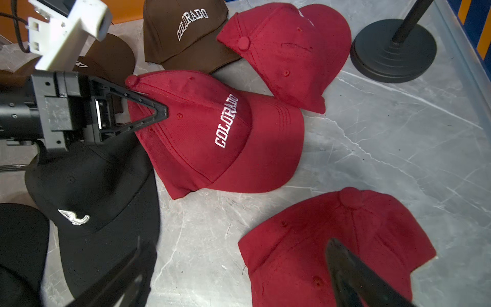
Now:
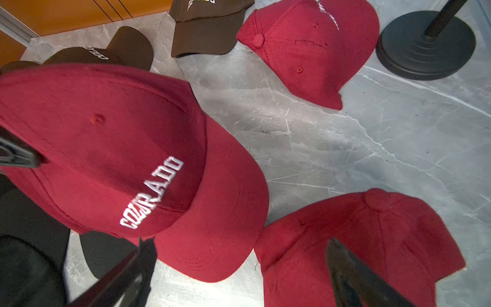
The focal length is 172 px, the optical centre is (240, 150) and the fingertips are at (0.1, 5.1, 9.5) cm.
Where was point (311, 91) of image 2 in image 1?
[297, 94]
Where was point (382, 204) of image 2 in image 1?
[355, 201]
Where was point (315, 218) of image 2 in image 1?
[296, 219]
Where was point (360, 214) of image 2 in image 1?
[336, 212]
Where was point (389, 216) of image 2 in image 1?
[361, 213]
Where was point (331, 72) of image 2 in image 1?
[316, 75]
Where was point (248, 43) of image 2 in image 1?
[232, 45]
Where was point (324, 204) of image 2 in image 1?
[304, 204]
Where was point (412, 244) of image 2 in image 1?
[386, 238]
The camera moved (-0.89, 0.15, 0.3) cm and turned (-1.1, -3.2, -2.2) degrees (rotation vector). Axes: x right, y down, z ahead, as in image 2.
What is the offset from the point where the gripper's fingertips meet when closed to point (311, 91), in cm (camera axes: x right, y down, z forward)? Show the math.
In image 1: (297, 94)
Lens distortion: small
With the camera's turn undone = (297, 94) rotated by (1.1, 3.2, 2.2) degrees = (311, 92)
Disparity in y = 92 - 91 = 1 px, too small to triangulate
Depth by eye ~ 23.3 cm
Right of the camera ~ 9.6 cm
Down from the camera ~ -7.4 cm
From the fingertips = (right, down, depth) - fingertips = (9.6, -7.4, 23.3) - (0.1, 5.1, 9.5) = (9.5, -12.5, 13.8) cm
Would the fingertips close on that exact spot? no
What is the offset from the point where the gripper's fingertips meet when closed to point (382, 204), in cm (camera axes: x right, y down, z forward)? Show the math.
In image 1: (355, 201)
Lens distortion: small
With the camera's turn undone = (355, 201) rotated by (1.1, 3.2, 2.2) degrees = (367, 204)
Disparity in x = 367 - 382 = -15 px
Pixels from centre = 367 - 240 = 127 px
Depth = (focal length * move right - pixels from centre * move ahead) / disparity = (172 * (-0.89) - 127 * 0.3) / (-15) = (-153.08 - 38.1) / (-15) = -191.18 / (-15) = 12.7 cm
Right of the camera ~ 10.5 cm
Down from the camera ~ 3.7 cm
From the fingertips = (right, down, depth) - fingertips = (10.5, 3.7, 12.7) - (0.1, 5.1, 9.5) = (10.4, -1.4, 3.2) cm
Would the fingertips close on that exact spot? no
